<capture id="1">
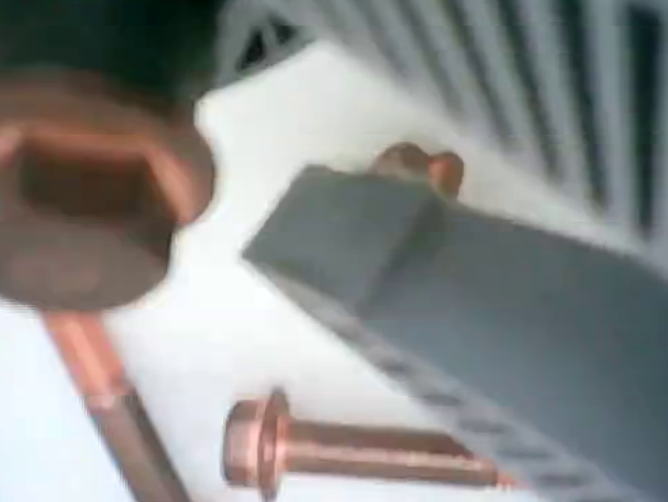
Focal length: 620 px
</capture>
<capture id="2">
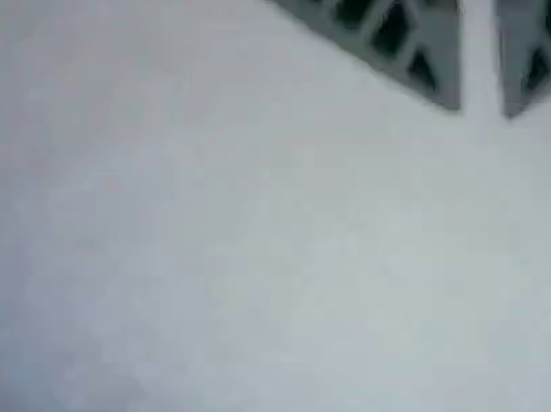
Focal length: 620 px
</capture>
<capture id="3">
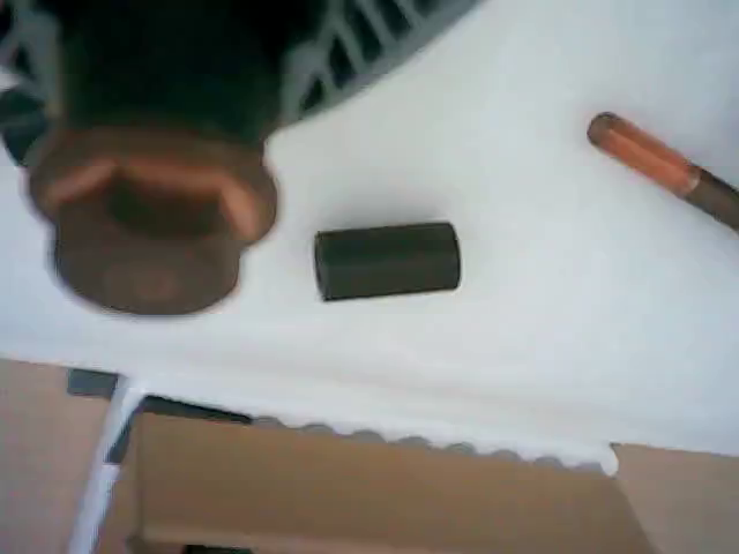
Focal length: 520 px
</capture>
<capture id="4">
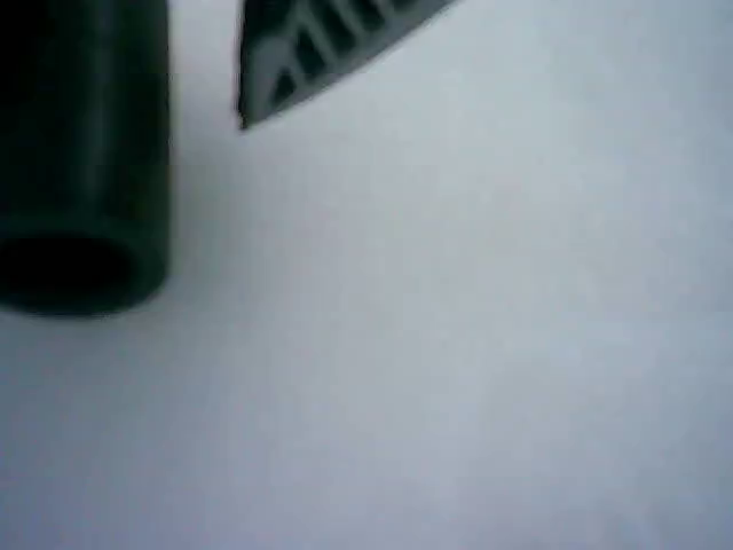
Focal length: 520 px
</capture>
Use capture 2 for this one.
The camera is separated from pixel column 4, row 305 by 16 cm.
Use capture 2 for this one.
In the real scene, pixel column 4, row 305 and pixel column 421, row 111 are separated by 13 cm, point to point.
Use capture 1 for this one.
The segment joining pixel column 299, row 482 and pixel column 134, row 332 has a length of 9 cm.
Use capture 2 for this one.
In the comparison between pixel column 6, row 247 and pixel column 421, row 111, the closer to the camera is pixel column 6, row 247.
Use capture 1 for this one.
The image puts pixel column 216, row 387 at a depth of 23 cm.
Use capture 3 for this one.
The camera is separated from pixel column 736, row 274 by 27 cm.
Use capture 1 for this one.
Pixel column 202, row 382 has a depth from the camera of 23 cm.
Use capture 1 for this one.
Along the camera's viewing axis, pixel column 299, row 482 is 22 cm out.
